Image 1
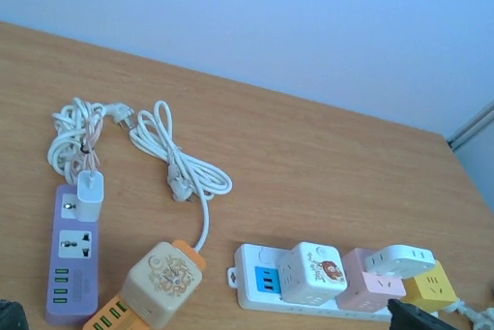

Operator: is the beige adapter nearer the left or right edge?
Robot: left
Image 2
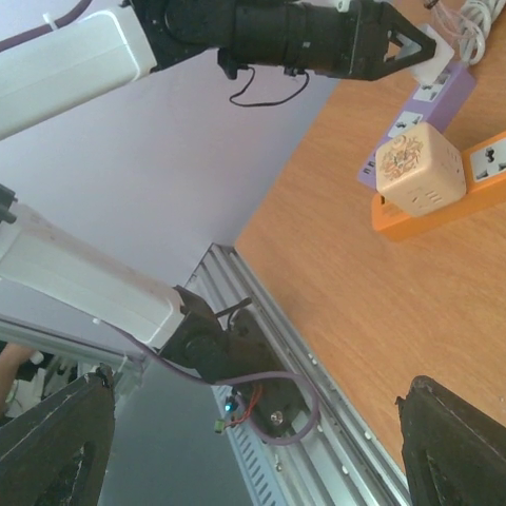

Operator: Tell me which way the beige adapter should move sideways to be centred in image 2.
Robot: left
